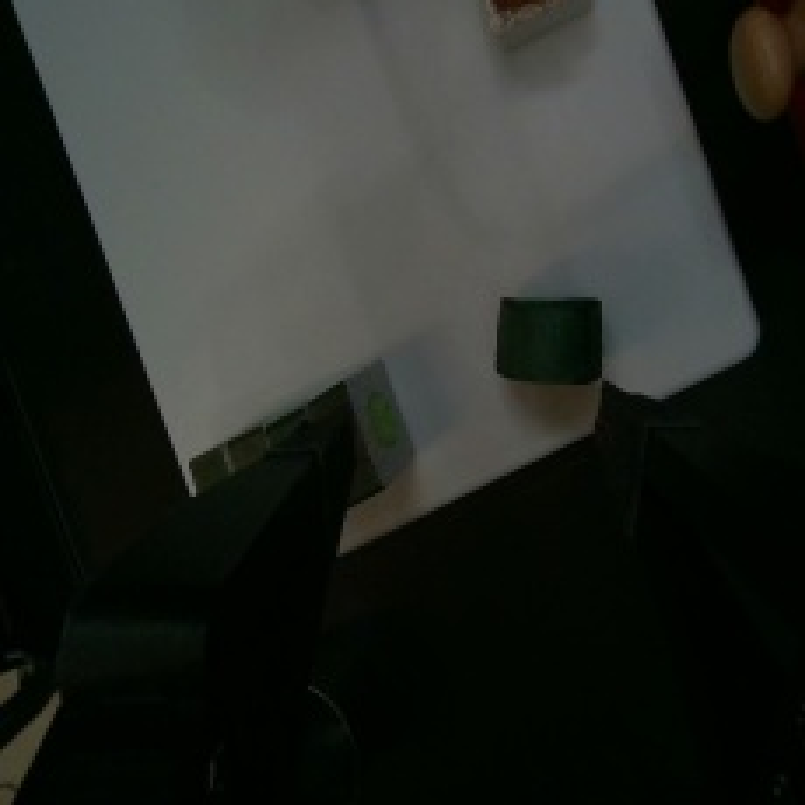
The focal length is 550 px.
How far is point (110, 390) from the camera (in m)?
0.29
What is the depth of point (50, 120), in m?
0.28
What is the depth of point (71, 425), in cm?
30.0
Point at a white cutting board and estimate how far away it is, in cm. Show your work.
Position in the image: (299, 145)
Edge pixels: (105, 253), (667, 50)
Apparent span = √((667 - 105)² + (253 - 50)²) = 598 px
True span ≈ 27.1 cm
Distance = focal length · true span / apparent span = 550 · 27.1 / 598 = 24.9 cm
